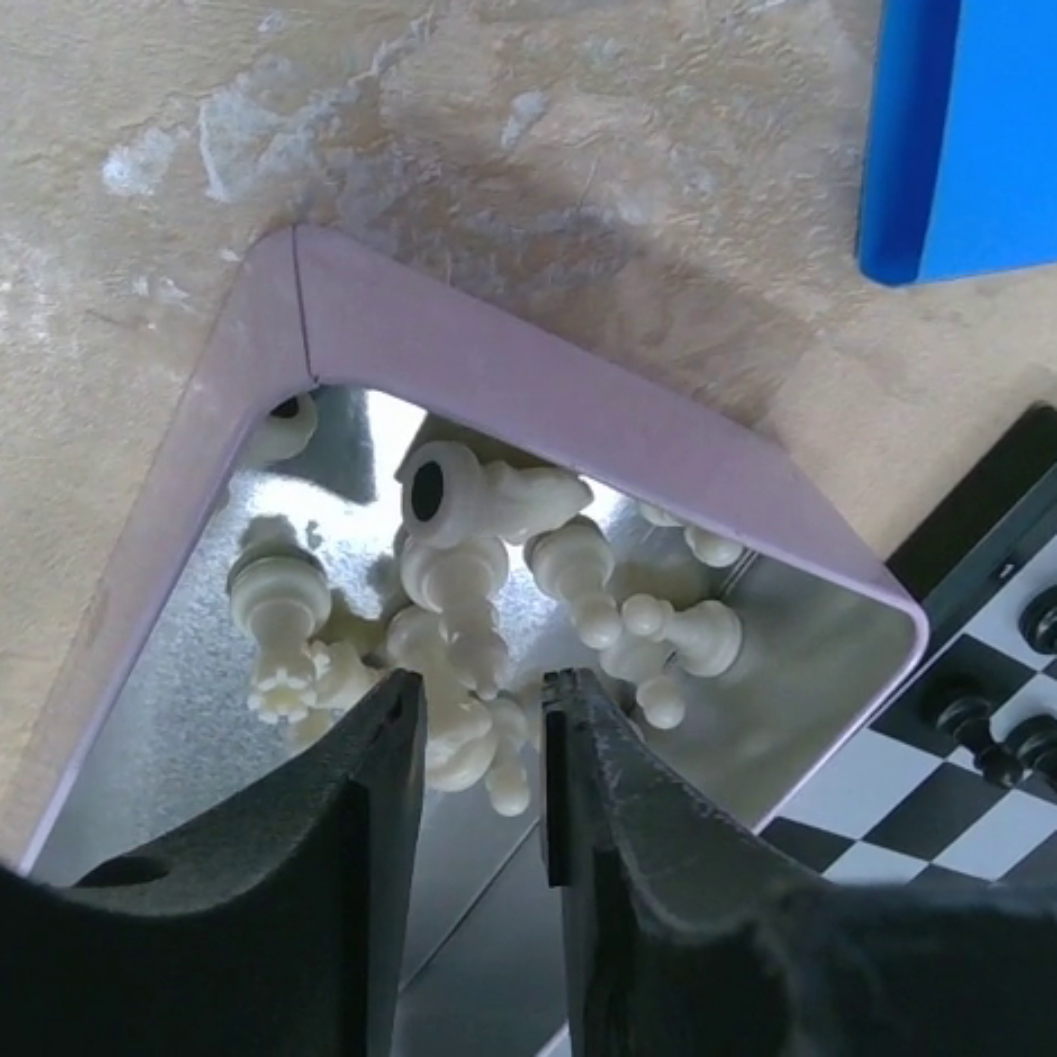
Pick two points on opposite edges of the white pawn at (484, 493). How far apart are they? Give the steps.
Real size: about 3.3 cm
Endpoints: (403, 493), (590, 493)
Size in pixels = 590 - 403 = 187 px
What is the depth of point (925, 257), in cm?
14.9
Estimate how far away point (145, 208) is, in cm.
13.6
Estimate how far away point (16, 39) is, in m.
0.121
